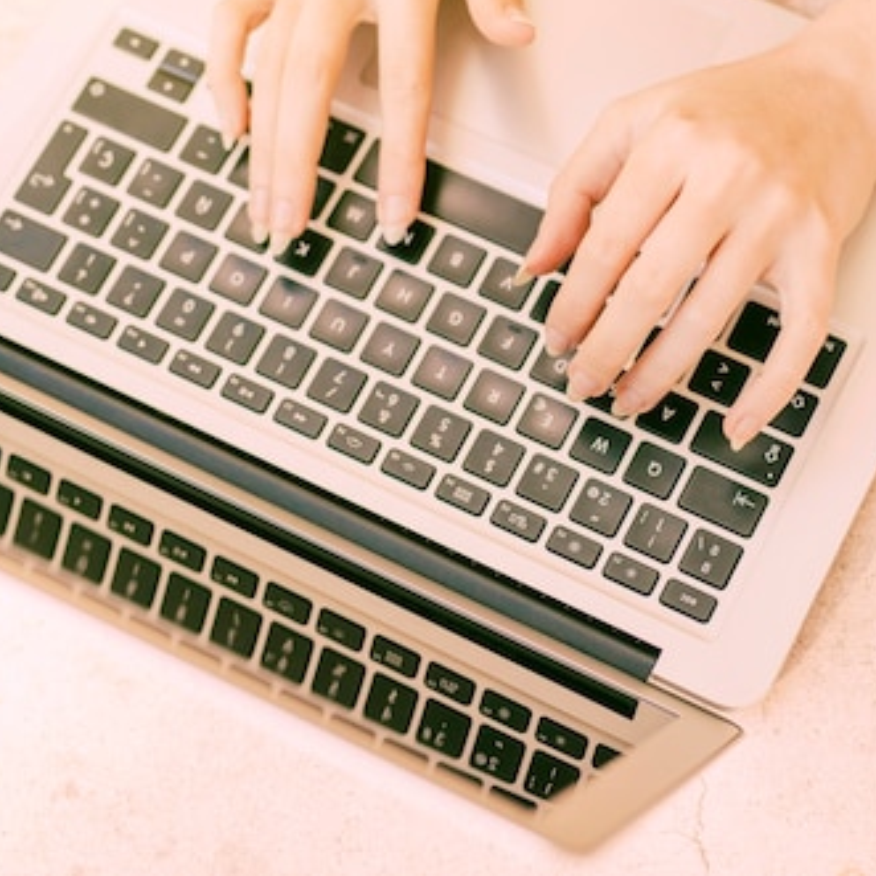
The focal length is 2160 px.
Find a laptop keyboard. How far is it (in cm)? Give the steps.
Pixel: (387, 340)
Edges: (38, 165), (760, 522)
Span in the image = sqrt((760 - 38)**2 + (522 - 165)**2) = 805 px
Actual span ~ 27.4 cm
Depth = focal length * actual span / span in the image = 2160 * 27.4 / 805 = 73.5 cm
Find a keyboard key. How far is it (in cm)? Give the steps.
Pixel: (469, 205)
Edges: (363, 160), (533, 234)
Span in the image = sqrt((533 - 363)**2 + (234 - 160)**2) = 185 px
Actual span ~ 6.4 cm
Depth = focal length * actual span / span in the image = 2160 * 6.4 / 185 = 74.7 cm
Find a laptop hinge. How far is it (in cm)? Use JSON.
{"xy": [308, 504], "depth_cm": 72.3}
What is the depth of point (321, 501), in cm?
72.2
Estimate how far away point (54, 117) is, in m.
0.76
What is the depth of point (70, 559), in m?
0.71
